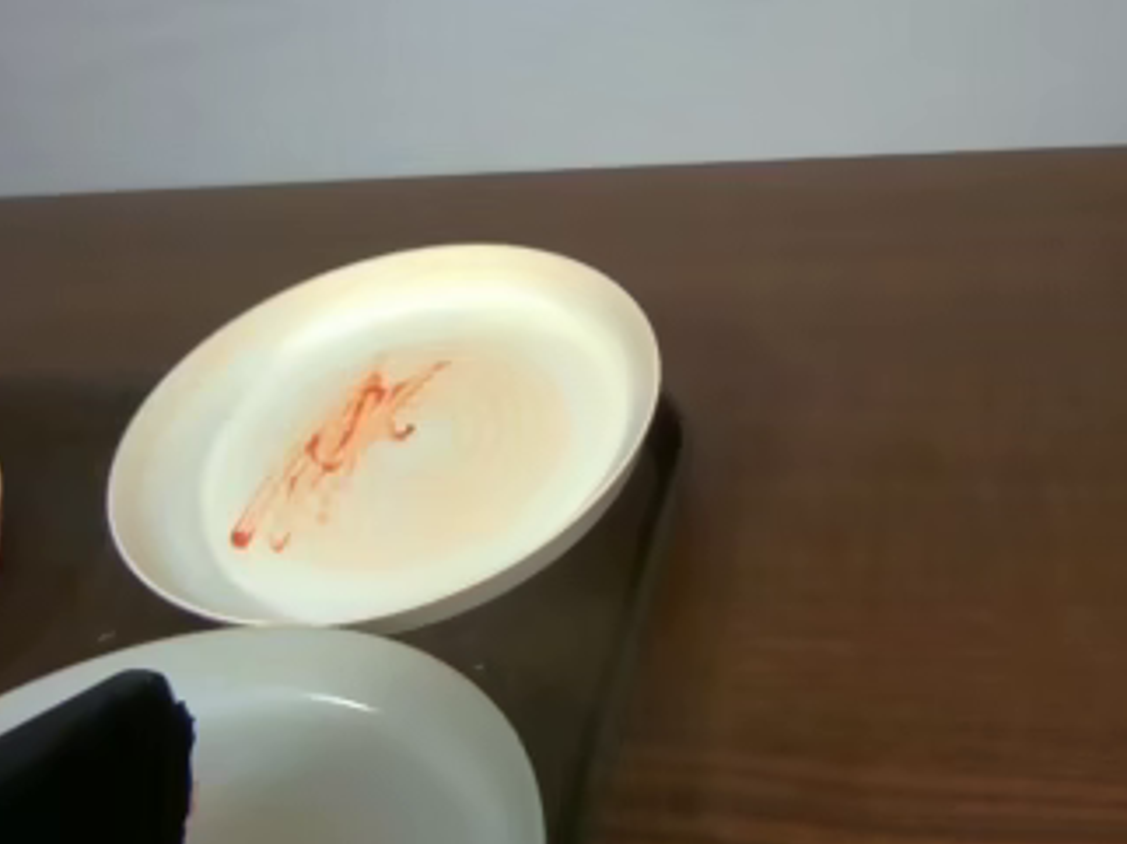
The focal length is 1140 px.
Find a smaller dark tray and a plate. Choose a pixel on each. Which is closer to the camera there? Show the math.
Smaller dark tray: pixel (540, 642), depth: about 33.0 cm
Plate: pixel (376, 450), depth: about 40.3 cm
Compare the depths: 33.0 < 40.3
Closer to the camera: smaller dark tray
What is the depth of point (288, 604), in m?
0.350
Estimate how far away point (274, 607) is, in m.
0.348
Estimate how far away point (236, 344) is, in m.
0.434
